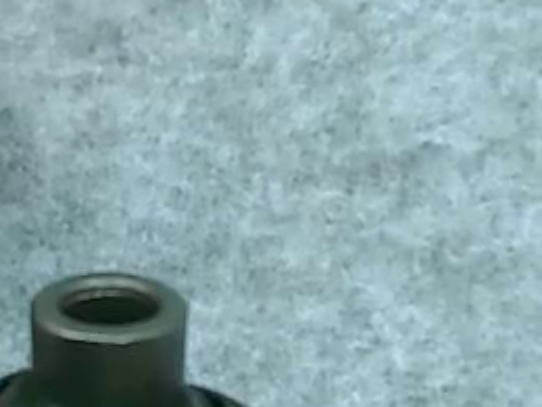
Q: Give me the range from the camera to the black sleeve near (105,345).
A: Maybe 0.100 m.
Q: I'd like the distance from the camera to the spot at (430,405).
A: It's 0.160 m away.
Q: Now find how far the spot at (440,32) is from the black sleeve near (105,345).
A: About 0.096 m.
